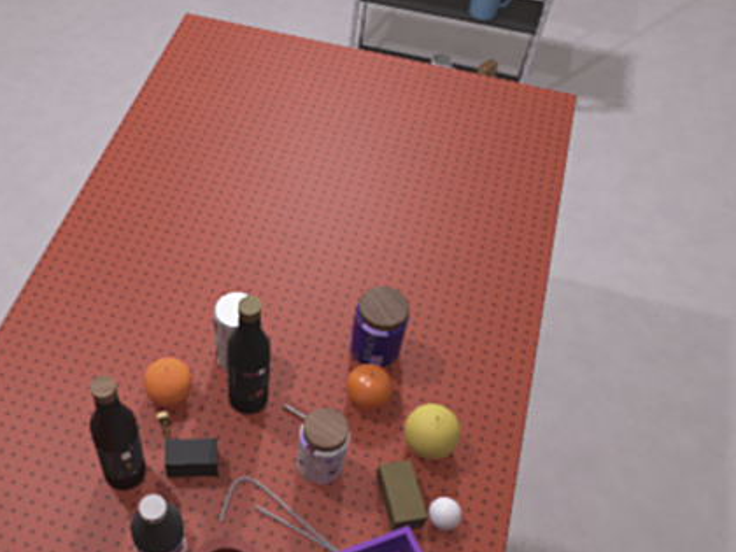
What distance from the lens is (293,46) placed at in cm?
176.8

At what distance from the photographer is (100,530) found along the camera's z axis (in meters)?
1.095

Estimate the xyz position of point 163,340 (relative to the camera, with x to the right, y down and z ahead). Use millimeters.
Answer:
(-314, 100, 1294)

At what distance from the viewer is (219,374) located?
4.164 ft

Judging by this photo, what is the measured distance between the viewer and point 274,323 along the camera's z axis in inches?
52.72

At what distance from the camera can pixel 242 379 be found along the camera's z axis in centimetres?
115.6

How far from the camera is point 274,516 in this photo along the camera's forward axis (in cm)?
113.6

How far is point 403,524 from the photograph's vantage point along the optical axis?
113.4 cm

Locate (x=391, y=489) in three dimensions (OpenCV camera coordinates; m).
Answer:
(0.032, 0.288, 1.149)

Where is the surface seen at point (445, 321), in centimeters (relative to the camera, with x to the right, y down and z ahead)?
(12.1, 7.3, 138.1)

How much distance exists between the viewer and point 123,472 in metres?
1.091

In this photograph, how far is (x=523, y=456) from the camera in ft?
7.555
